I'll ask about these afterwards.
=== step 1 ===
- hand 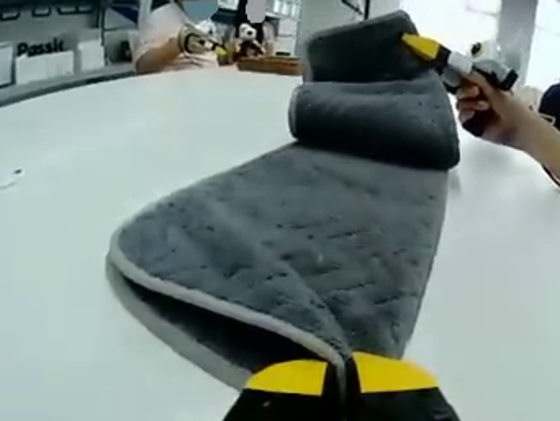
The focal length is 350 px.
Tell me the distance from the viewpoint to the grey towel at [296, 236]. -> Approximately 192 millimetres.
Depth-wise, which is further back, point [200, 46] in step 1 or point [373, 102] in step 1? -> That would be point [200, 46] in step 1.
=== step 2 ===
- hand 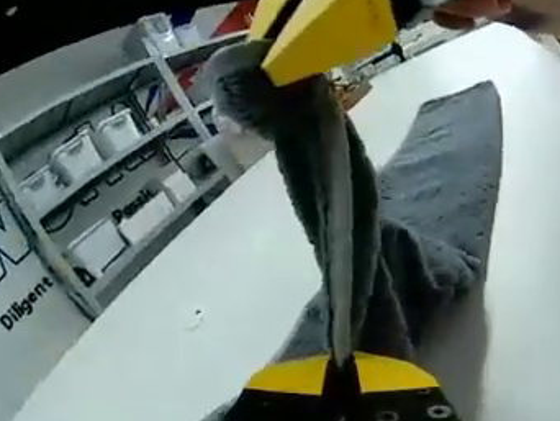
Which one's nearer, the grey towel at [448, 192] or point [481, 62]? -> The grey towel at [448, 192] is closest.
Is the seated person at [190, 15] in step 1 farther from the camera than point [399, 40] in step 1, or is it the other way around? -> The seated person at [190, 15] in step 1, by depth.
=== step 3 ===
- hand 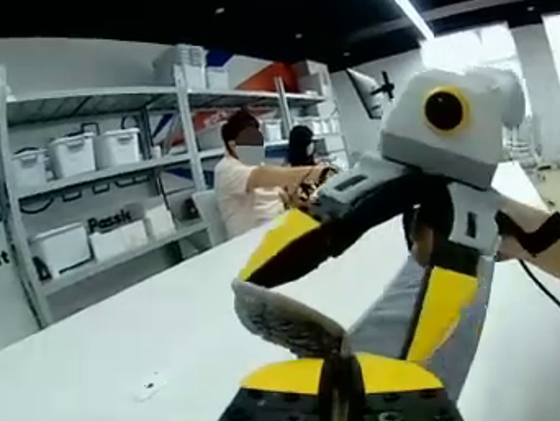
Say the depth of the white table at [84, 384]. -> The white table at [84, 384] sits about 476 millimetres away.
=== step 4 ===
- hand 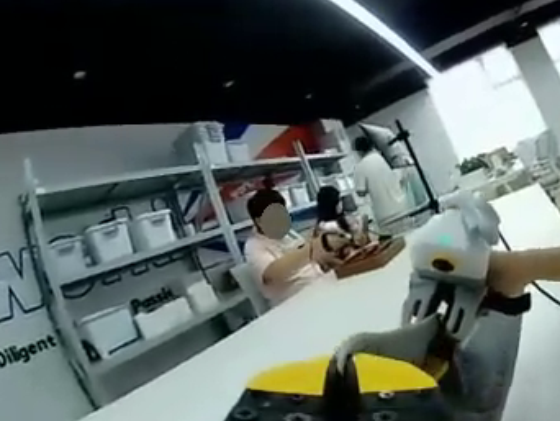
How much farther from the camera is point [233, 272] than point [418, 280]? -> 2072 millimetres.
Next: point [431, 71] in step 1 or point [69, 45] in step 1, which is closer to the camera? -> Point [431, 71] in step 1 is nearer the lens.
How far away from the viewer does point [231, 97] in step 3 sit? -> Looks like 3435 millimetres.
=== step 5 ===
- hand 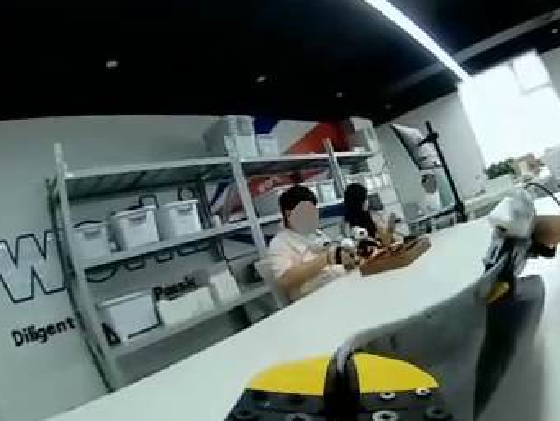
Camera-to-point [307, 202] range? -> 1959 millimetres or so.
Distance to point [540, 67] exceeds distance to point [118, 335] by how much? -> Around 2337 millimetres, I think.
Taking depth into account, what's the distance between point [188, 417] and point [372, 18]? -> ~3985 millimetres
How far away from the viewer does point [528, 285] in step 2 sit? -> That's 189 millimetres.
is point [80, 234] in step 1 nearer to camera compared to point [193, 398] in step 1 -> No
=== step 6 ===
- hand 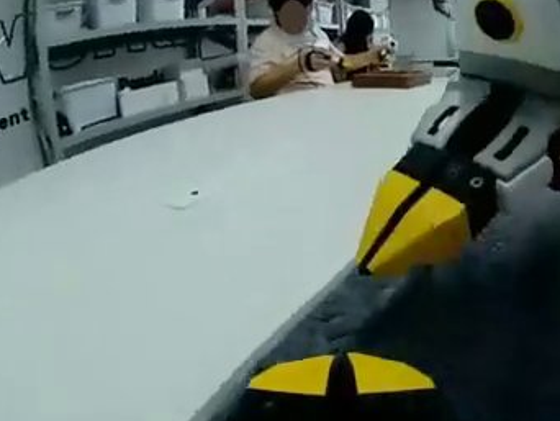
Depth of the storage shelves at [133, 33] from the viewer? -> It's roughly 1844 millimetres from the lens.
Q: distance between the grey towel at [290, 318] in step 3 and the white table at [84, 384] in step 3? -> approx 557 millimetres
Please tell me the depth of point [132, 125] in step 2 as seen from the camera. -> 2301 millimetres.
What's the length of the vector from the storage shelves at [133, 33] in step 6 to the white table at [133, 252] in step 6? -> Best guess: 2110 millimetres.
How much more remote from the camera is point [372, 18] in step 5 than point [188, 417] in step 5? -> The gap is 2786 millimetres.
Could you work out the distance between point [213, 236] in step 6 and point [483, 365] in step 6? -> Just about 222 millimetres.
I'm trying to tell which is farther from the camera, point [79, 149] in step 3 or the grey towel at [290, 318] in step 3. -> Point [79, 149] in step 3, by depth.
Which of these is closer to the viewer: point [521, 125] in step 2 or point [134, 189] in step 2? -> The closer one is point [521, 125] in step 2.
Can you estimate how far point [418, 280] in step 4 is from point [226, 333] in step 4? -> Just about 3077 millimetres.
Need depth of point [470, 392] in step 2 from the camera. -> Somewhere near 158 millimetres.
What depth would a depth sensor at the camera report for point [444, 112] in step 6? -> Maybe 170 millimetres.
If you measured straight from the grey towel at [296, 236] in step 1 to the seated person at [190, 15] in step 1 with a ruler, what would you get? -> 1631 millimetres or so.
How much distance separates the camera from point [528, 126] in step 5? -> It's 4729 millimetres away.
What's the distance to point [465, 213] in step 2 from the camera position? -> Roughly 305 millimetres from the viewpoint.
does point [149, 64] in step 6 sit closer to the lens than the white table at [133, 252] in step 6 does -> No
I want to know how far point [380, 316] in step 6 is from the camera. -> Around 158 millimetres.
